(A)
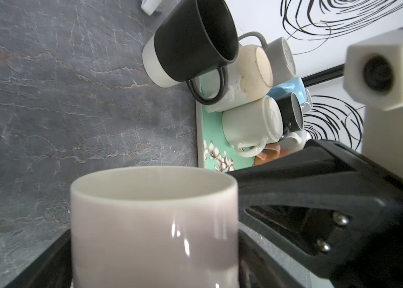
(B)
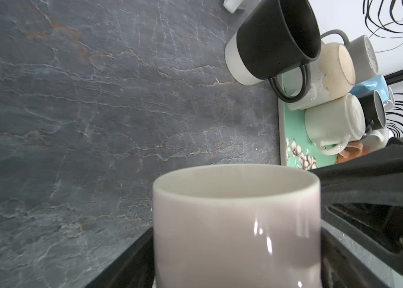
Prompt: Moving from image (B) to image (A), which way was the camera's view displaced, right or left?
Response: Right.

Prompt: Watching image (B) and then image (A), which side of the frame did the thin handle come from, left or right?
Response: Right.

